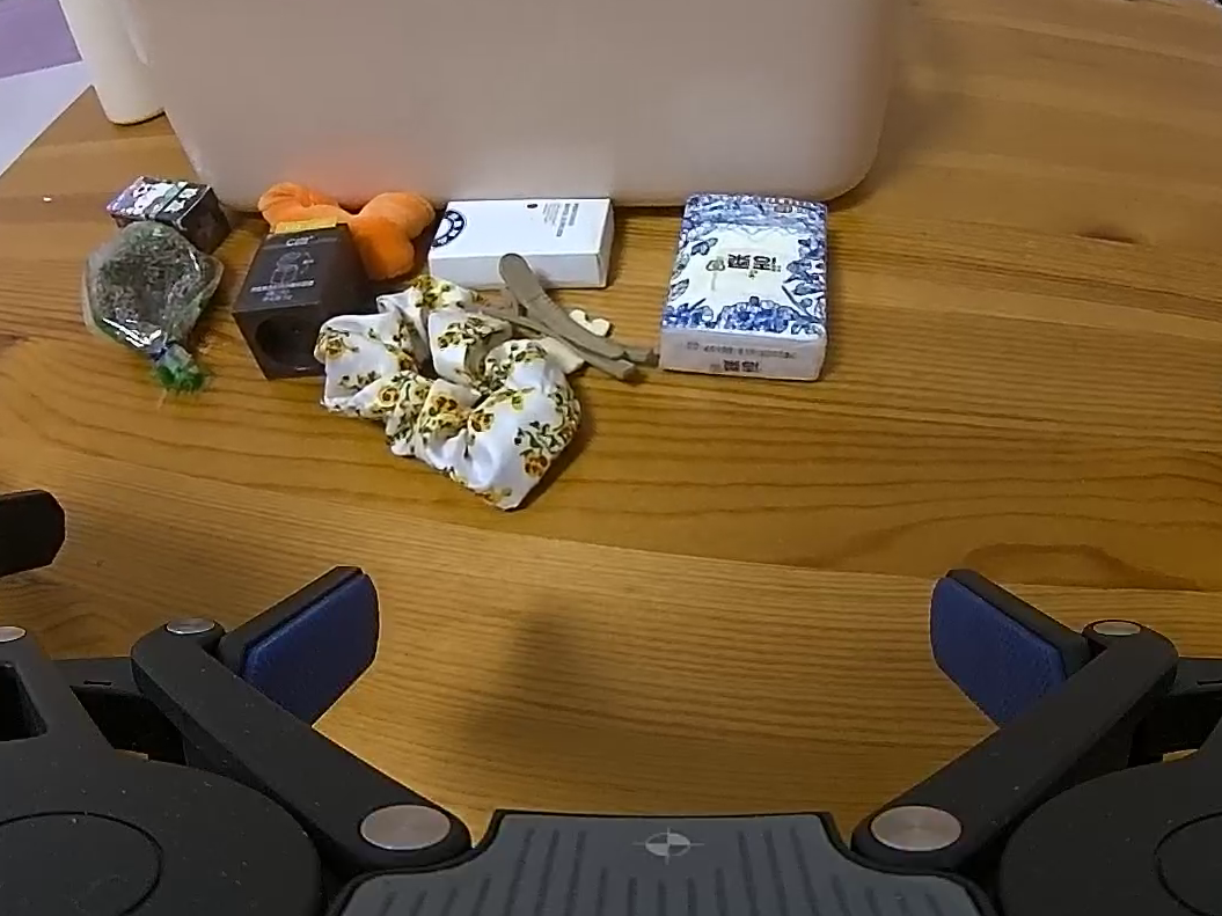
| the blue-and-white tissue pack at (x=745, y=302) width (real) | 4.5 centimetres |
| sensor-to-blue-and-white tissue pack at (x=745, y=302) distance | 24.2 centimetres |
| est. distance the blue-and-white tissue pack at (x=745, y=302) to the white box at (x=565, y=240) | 6.8 centimetres |
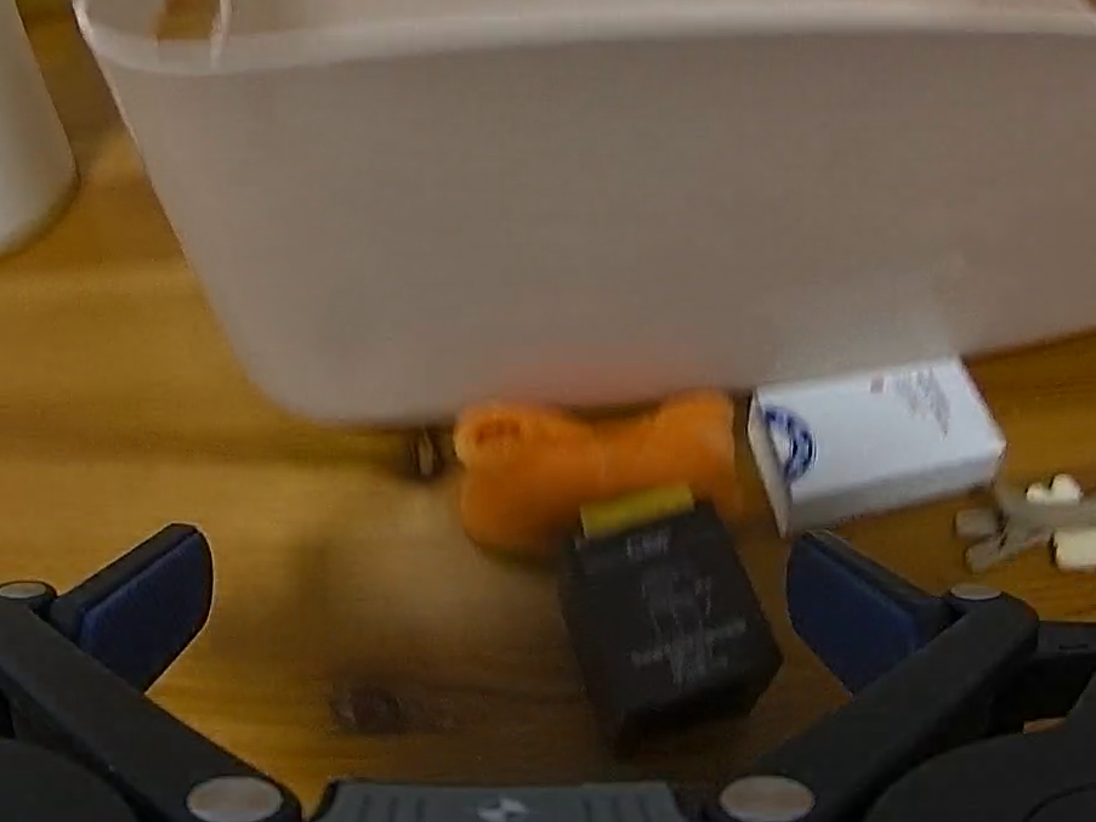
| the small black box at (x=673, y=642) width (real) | 3.5 centimetres |
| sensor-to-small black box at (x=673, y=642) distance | 15.3 centimetres |
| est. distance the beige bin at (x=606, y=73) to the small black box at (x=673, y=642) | 9.8 centimetres |
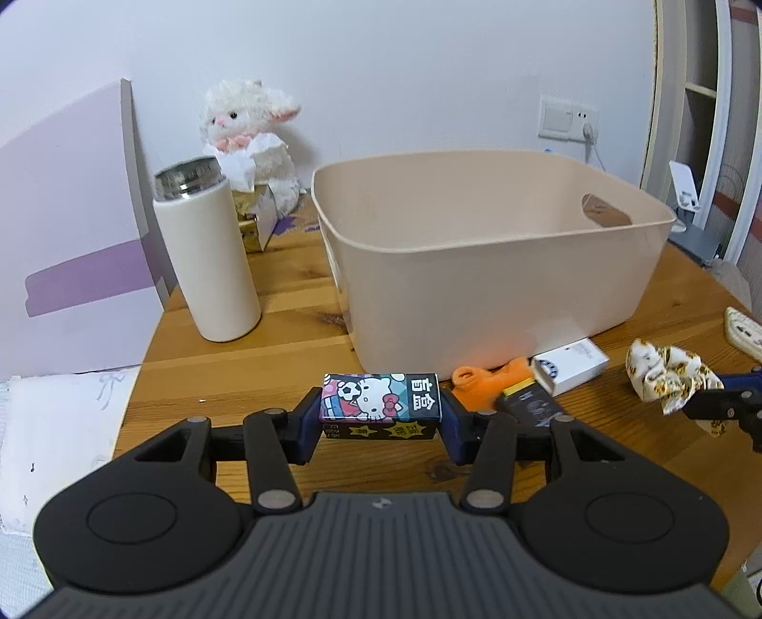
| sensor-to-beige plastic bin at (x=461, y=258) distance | 17.2 centimetres |
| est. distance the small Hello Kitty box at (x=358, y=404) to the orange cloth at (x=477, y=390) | 11.4 centimetres |
